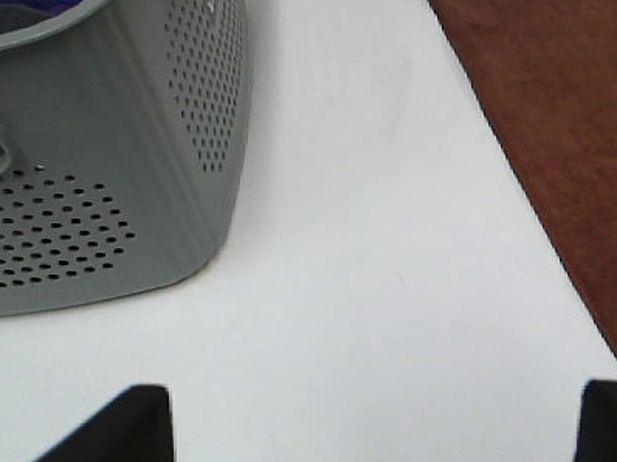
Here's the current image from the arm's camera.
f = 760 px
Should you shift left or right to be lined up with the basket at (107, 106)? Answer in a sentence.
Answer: To grasp the basket at (107, 106), the jaws have to slide left.
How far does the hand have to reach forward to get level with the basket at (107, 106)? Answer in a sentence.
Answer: Looking down the gripper's axis, the fingertips are behind the basket at (107, 106) by 25 cm.
